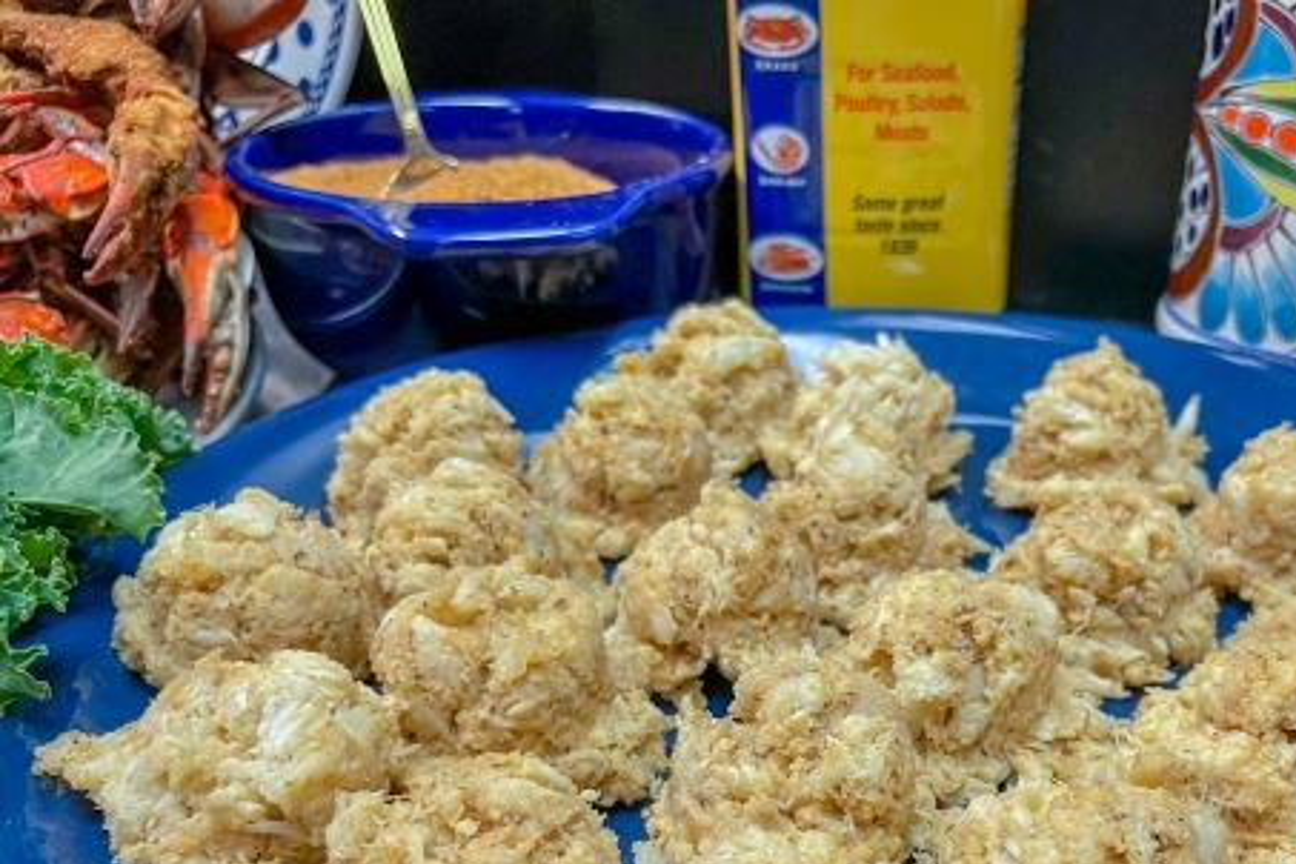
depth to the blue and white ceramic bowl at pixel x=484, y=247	22.0 inches
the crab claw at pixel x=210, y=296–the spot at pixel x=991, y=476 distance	7.9 inches
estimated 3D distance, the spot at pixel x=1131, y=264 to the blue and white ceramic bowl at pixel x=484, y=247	7.5 inches
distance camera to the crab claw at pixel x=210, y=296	22.7 inches
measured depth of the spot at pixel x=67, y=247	22.6 inches
